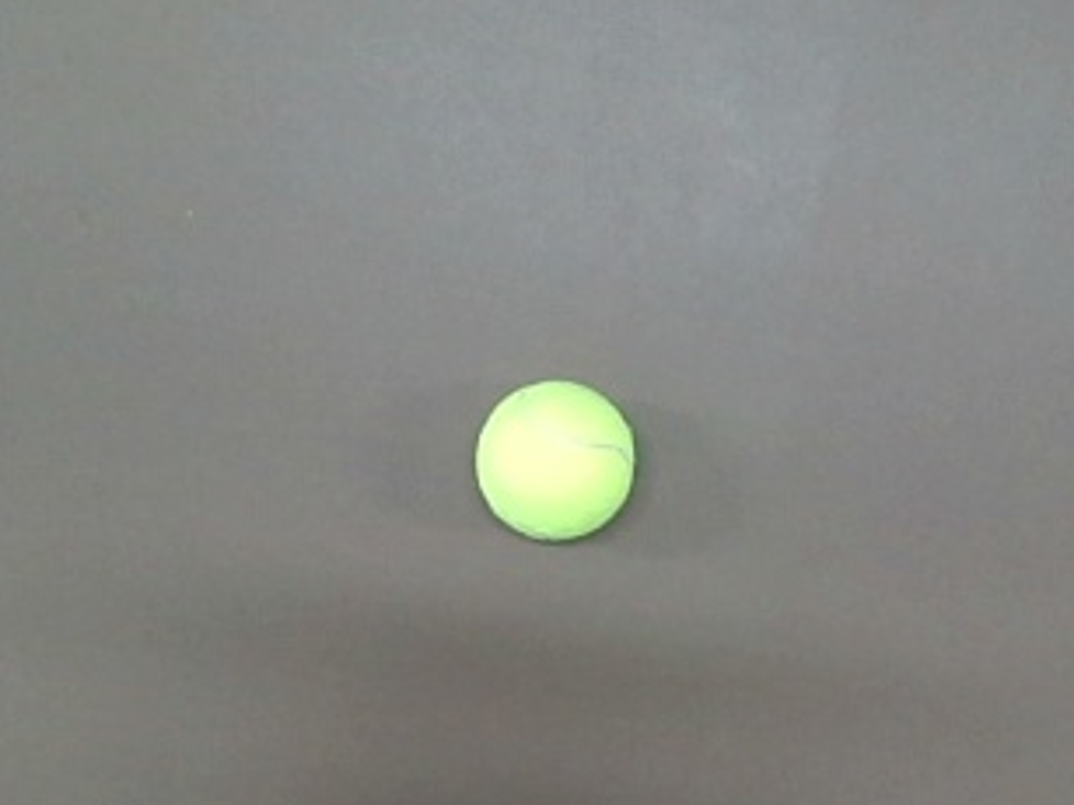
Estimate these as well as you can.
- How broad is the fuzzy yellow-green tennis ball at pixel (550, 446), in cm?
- Somewhere near 6.4 cm.
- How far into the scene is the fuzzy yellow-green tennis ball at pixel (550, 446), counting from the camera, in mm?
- Approximately 545 mm.
